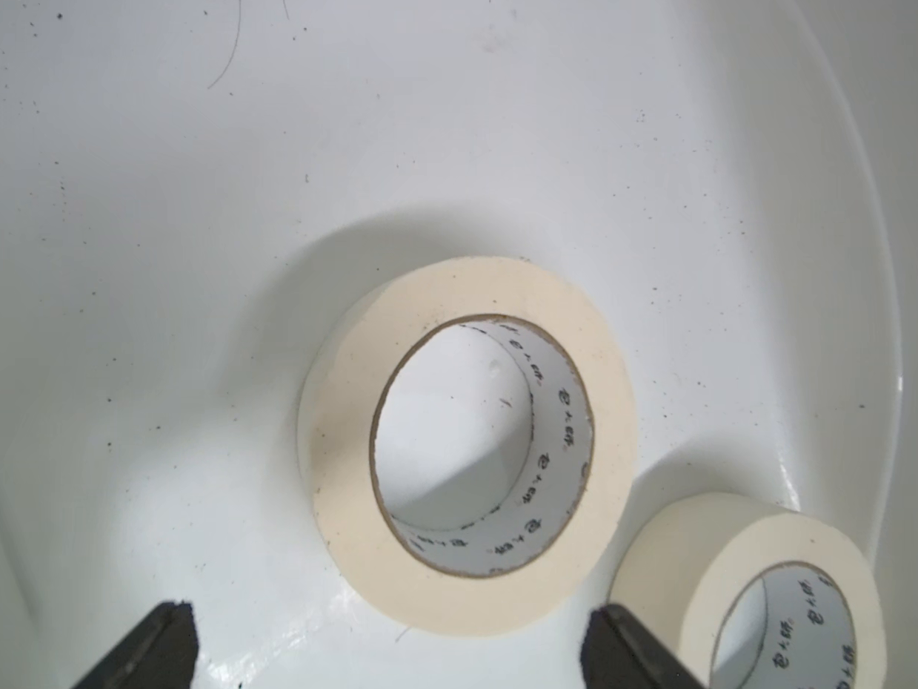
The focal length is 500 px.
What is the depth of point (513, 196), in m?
0.196
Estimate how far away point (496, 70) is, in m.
0.193
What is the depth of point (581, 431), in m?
0.171
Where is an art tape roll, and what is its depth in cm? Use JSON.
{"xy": [479, 577], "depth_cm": 15.6}
